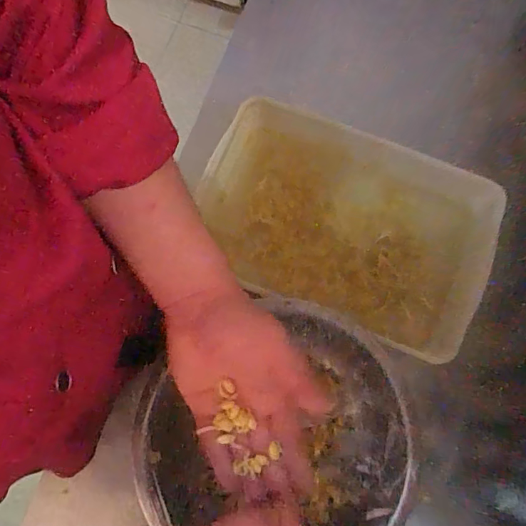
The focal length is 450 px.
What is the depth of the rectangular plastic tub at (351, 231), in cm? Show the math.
Opposite edges: (205, 168), (487, 283)
Actual span ≈ 35.7 cm
Span in the image = sqrt((487 - 205)^2 + (283 - 168)^2) = 305 px
Depth = focal length * actual span / span in the image = 450 * 35.7 / 305 = 52.7 cm
